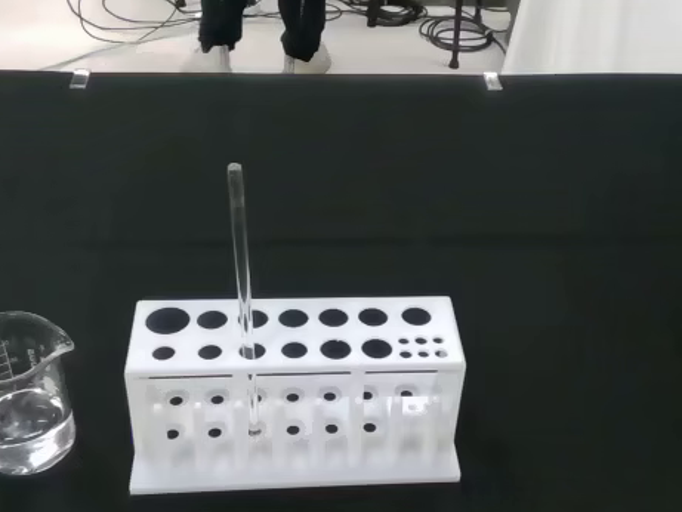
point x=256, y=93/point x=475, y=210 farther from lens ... Point x=256, y=93
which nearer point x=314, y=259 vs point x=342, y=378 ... Point x=342, y=378
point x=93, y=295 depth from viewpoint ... 78.6 cm
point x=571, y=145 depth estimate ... 101.6 cm
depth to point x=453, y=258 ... 84.7 cm
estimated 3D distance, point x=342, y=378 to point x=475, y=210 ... 34.7 cm
